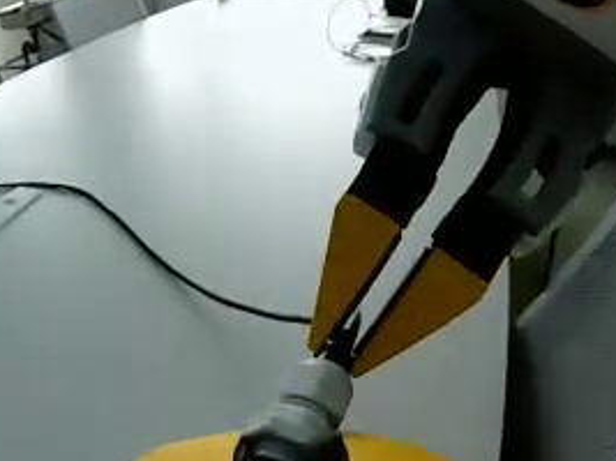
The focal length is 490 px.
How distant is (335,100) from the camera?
0.81 m

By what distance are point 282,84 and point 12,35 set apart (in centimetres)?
282.9

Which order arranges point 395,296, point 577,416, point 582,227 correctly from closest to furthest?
point 395,296 < point 577,416 < point 582,227

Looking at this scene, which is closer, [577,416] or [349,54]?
[577,416]

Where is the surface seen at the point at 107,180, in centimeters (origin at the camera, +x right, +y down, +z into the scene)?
(-26.6, -6.5, 60.8)

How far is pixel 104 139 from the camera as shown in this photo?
72.7 centimetres

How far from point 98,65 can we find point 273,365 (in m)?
1.07

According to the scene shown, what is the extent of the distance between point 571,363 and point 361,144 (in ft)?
0.84

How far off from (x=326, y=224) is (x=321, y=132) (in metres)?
0.24

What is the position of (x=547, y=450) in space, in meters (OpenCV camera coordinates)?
(0.164, 0.150, 0.280)

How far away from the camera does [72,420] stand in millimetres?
315

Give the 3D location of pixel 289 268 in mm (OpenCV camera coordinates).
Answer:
(-17, 36, 456)

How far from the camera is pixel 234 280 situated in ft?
1.46

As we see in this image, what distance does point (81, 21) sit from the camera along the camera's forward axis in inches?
55.78

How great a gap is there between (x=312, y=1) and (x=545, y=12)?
5.866ft

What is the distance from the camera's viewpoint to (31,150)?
707 millimetres

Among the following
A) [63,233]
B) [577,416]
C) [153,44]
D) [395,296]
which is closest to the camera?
[395,296]

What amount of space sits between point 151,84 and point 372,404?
83.4cm

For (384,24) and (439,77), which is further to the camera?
(384,24)

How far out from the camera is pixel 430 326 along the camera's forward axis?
5.67 inches

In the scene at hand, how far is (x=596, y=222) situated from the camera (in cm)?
177.7

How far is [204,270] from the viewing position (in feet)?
1.50
